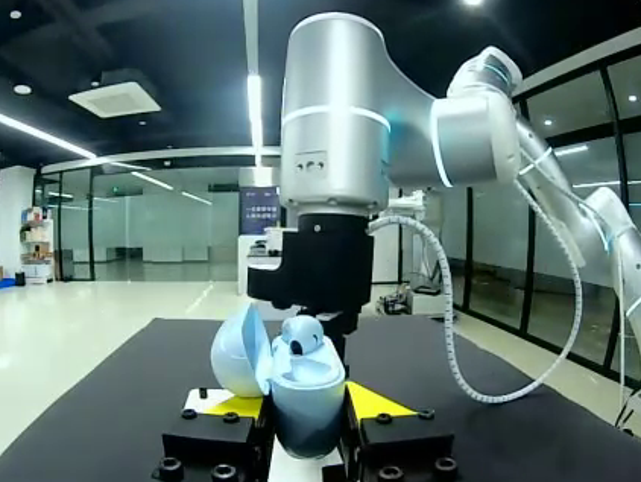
How far is the case at (x=309, y=412) from me, looking through this camera? A rough figure will do.
Answer:
Roughly 0.1 metres.
Give me the depth of the spot at (x=389, y=345). A rough figure will do.
Answer:
About 0.6 metres.
If I'm looking through this camera, how far away is the spot at (x=293, y=190)? A rough figure will do.
Answer:
It's 0.3 metres away.
Say the depth of the spot at (x=119, y=234). A rough figure will do.
Answer:
I'd estimate 4.6 metres.
How far would I have to move to get from the case at (x=309, y=412) to the spot at (x=451, y=17) in a straight line? A rough figure will do.
Answer:
My estimate is 2.9 metres.
The spot at (x=245, y=90) or the spot at (x=506, y=345): which one is farther away from the camera?
Answer:
The spot at (x=245, y=90) is the farther one.
Give the depth of the spot at (x=187, y=43) relative to the camera. A rough figure will do.
Answer:
Somewhere near 2.4 metres.
Looking at this photo, what's the depth of the spot at (x=451, y=17)? A rough figure will do.
Answer:
2.0 metres from the camera.
